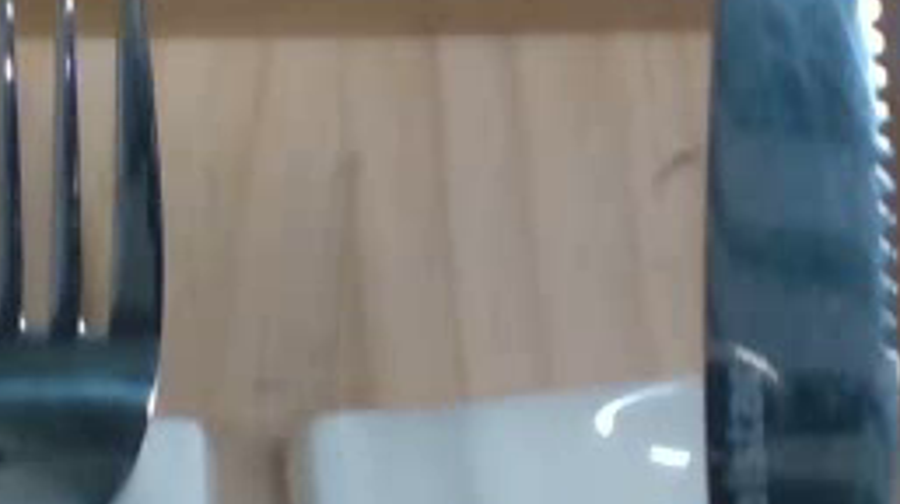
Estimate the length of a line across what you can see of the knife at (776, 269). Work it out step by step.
Real size: about 1.5 cm
Edge pixels: (705, 269), (894, 269)
Size in pixels = 894 - 705 = 189 px
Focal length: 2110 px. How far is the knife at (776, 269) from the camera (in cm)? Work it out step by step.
Distance = focal length * real size / size in pixels = 2110 * 1.5 / 189 = 16.7 cm
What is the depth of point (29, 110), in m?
0.290
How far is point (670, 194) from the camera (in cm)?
31.4
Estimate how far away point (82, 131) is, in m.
0.290
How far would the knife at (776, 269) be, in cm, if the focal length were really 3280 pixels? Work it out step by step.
Distance = focal length * real size / size in pixels = 3280 * 1.5 / 189 = 26.0 cm
